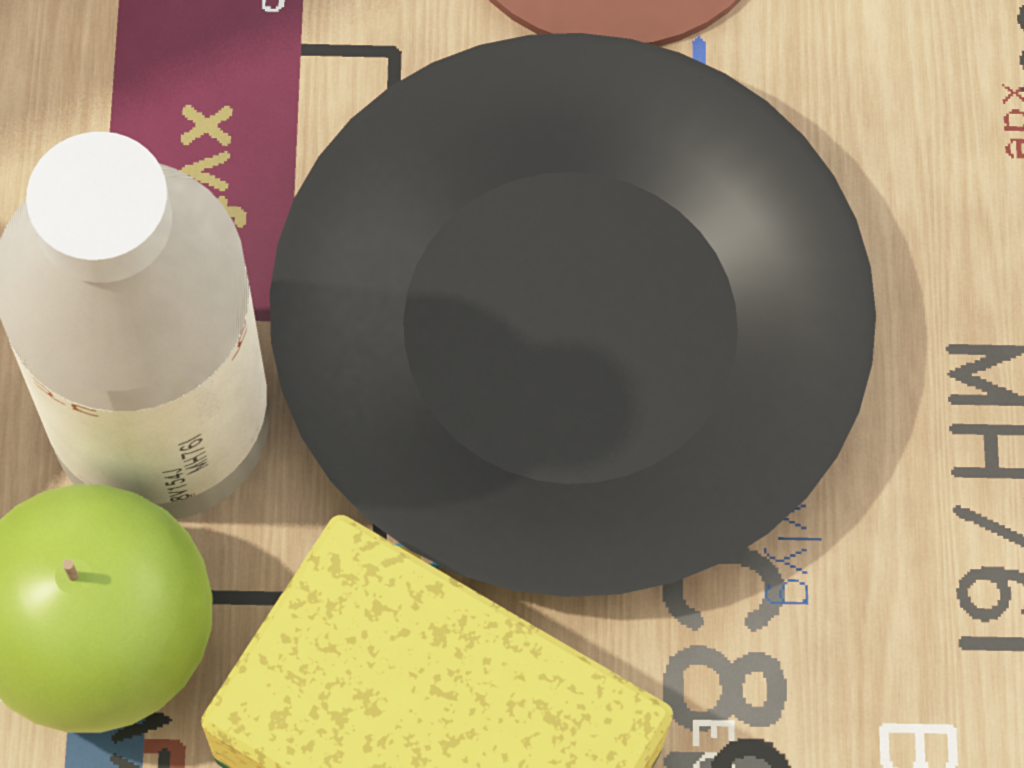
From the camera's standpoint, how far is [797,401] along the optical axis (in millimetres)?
718

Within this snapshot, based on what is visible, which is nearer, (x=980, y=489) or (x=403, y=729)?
(x=403, y=729)

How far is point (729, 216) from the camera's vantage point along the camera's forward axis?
0.742 metres

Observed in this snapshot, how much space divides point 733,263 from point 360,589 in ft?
0.474

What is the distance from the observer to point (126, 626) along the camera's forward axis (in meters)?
0.653

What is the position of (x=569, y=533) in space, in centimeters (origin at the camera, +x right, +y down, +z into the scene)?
(1.5, 3.8, 70.6)

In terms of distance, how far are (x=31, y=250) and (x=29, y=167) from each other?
0.143 meters

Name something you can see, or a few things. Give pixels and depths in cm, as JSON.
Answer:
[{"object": "bottle", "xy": [135, 325], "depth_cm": 61.3}]

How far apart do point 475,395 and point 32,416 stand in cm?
11.7

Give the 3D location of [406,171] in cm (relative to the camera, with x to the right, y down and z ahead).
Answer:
(-2.8, -5.7, 74.0)

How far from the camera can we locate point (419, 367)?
729 mm

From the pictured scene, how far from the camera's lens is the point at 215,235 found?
2.058ft

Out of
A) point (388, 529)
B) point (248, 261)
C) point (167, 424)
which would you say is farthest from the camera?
point (248, 261)

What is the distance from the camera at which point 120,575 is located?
2.148ft

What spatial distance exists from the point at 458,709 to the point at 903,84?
227mm

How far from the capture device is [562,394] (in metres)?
0.727

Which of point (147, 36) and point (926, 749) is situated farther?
point (147, 36)

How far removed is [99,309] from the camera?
609 mm
